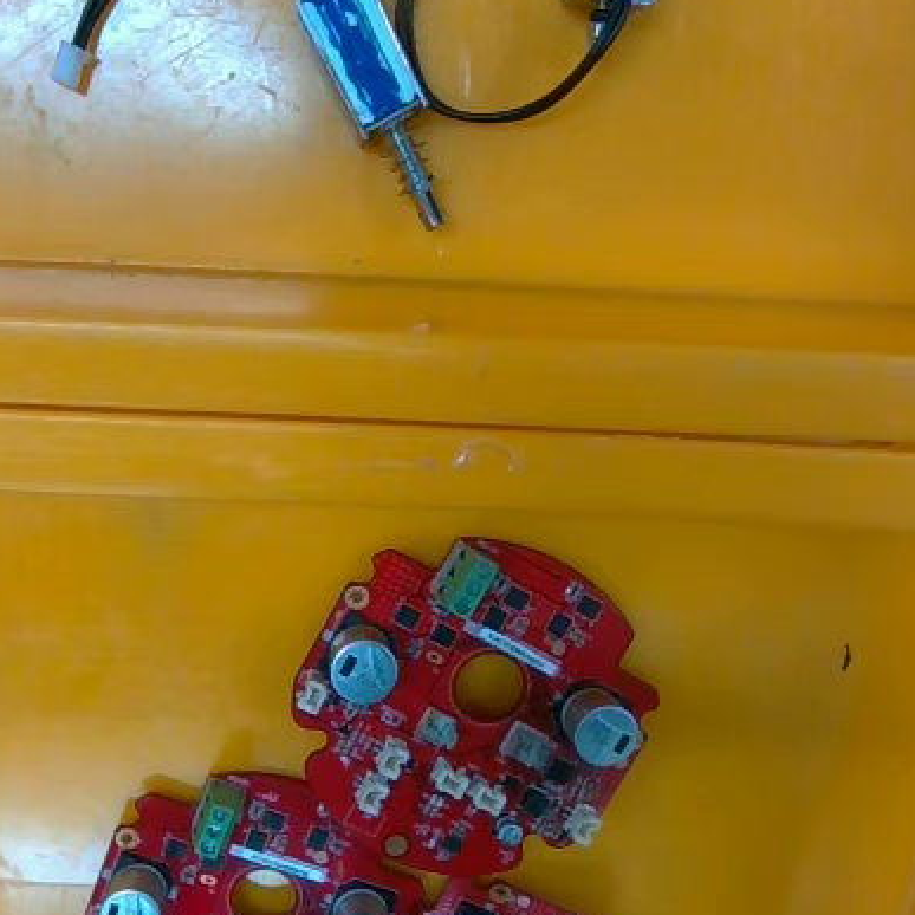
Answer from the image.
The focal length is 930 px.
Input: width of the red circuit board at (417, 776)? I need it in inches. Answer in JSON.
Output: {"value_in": 3.5}
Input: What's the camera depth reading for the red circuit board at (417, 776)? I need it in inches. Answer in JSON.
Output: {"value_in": 9.6}
